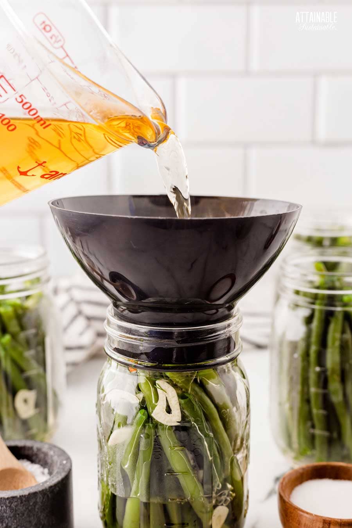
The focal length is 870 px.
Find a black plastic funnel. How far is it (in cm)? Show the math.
Location: (174, 252)
Opposite edges: (70, 250), (277, 254)
Span in pixels = √((277 − 70)² + (254 − 250)²) = 207 px
Physical span ≈ 10.4 cm
Distance = focal length × physical span / span in pixels = 870 × 10.4 / 207 = 43.7 cm
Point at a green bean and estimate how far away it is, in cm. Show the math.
Location: (317, 381)
Opposite edges: (318, 295), (318, 460)
Span in pixels = 460 − 295 = 165 px
Physical span ≈ 10.5 cm
Distance = focal length × physical span / span in pixels = 870 × 10.5 / 165 = 55.4 cm
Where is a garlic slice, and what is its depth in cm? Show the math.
Location: (162, 404)
Opposite edges: (163, 379), (170, 425)
Span in pixels = √((170 − 163)² + (425 − 379)²) = 47 px
Physical span ≈ 2.4 cm
Distance = focal length × physical span / span in pixels = 870 × 2.4 / 47 = 44.4 cm
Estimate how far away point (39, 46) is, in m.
0.46
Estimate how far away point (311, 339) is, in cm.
56.1
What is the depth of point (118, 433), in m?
0.47
